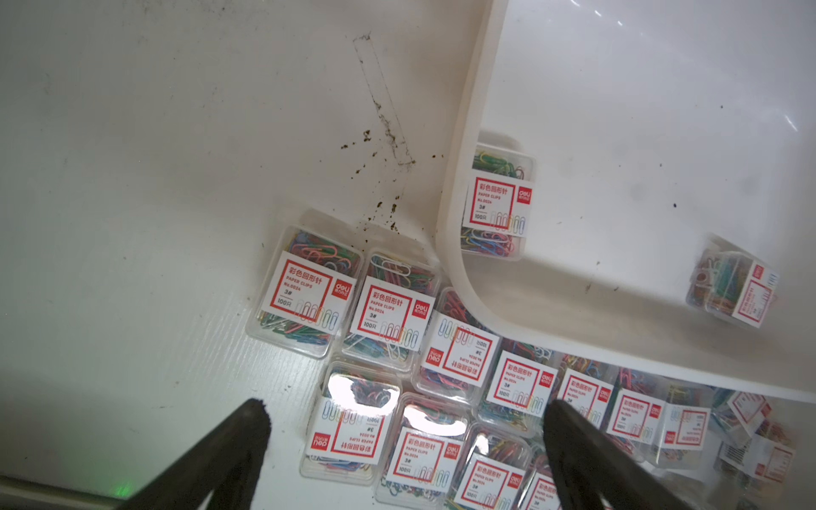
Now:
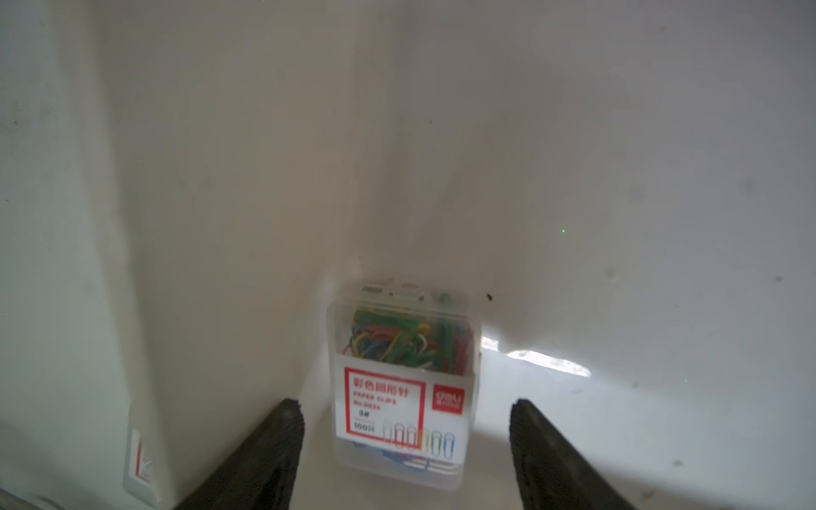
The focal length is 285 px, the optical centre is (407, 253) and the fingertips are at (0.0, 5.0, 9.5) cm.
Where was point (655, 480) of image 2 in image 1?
[590, 275]
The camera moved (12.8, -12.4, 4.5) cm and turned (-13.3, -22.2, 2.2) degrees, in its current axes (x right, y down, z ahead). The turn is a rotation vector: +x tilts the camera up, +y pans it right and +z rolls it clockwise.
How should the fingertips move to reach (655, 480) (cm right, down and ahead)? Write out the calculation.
In image 1: (590, 275)
Lens distortion: small
Without the rotation = (590, 275) rotated by (13.3, 22.2, -2.2) degrees = (818, 189)
Disparity in y = 189 - 480 = -291 px
Pixels from centre = 189 - 253 = -64 px
Depth = (focal length * move down - pixels from centre * move ahead) / disparity = (285 * (-12.4) - (-64) * 4.5) / (-291) = (-3534 - (-288)) / (-291) = -3246 / (-291) = 11.2 cm
Right of the camera ≈ 9.8 cm
Down from the camera ≈ 8.4 cm
Offset = (right, down, depth) - fingertips = (9.8, 8.4, 11.2) - (0.0, 5.0, 9.5) = (9.8, 3.4, 1.7) cm
Would closing now pinch that exact spot? no
